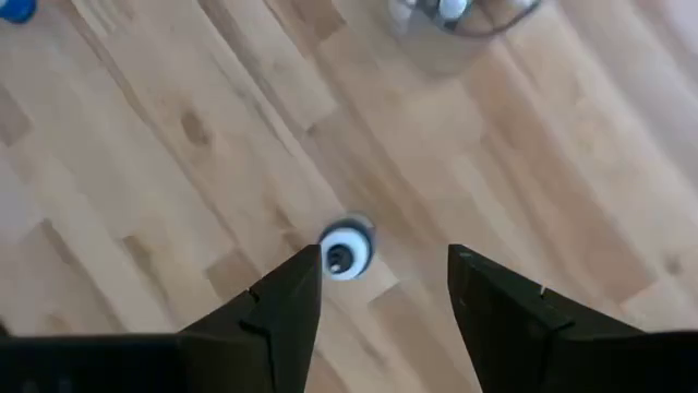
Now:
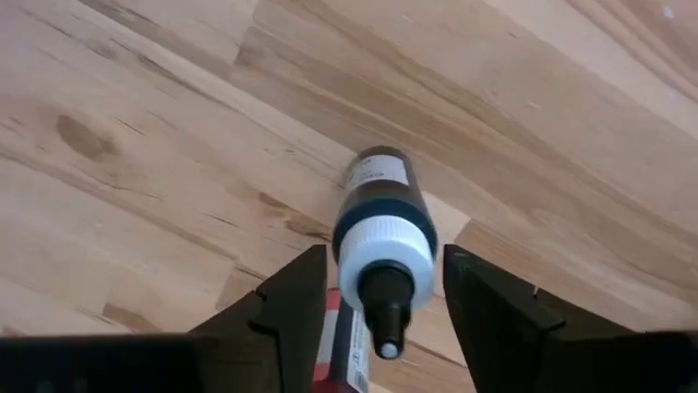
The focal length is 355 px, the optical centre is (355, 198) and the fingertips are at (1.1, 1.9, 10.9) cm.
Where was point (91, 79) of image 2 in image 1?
[221, 102]
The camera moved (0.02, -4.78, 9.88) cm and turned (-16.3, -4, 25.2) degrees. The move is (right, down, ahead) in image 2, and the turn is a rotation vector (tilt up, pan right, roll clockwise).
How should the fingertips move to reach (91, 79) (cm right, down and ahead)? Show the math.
Same point in image 1: (221, 102)
Lens distortion: small
Without the rotation = (221, 102) rotated by (16.3, 4, -25.2) degrees = (184, 59)
Parallax in x = 184 − 91 = 93 px
Pixels from centre = 184 − 355 = -171 px
Depth = (focal length × move right − pixels from centre × move ahead) ÷ parallax = (355 × 0.02 − (-171) × 9.88) ÷ 93 = (7.1 − (-1689.48)) ÷ 93 = 1696.58 ÷ 93 = 18.2 cm
Right of the camera ≈ -13.7 cm
Down from the camera ≈ -6.2 cm
Offset = (right, down, depth) − fingertips = (-13.7, -6.2, 18.2) − (1.1, 1.9, 10.9) = (-14.8, -8.1, 7.3) cm
Between the fingers? no
